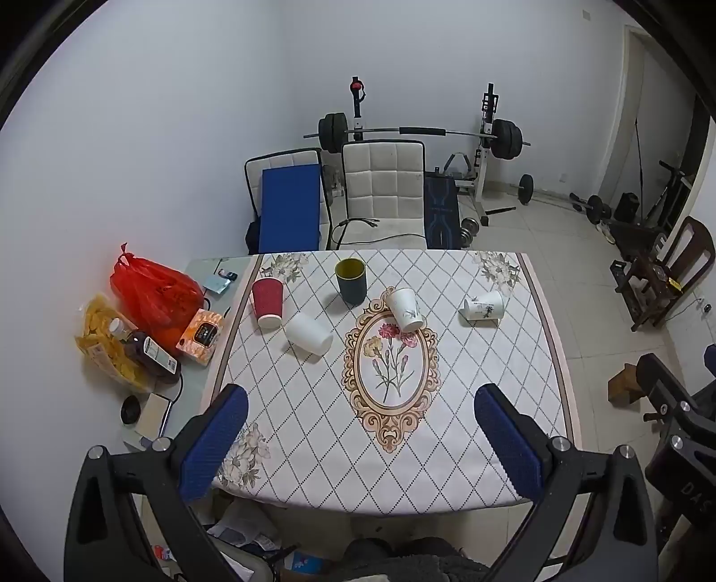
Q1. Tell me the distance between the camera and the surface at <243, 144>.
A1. ~1203 mm

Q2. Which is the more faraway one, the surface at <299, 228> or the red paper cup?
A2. The surface at <299, 228>

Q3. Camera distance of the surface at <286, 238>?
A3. ~1275 mm

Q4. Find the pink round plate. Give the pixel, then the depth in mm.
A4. I don't see the pink round plate anywhere in the frame.

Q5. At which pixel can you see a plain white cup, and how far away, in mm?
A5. <309, 334>, 616 mm

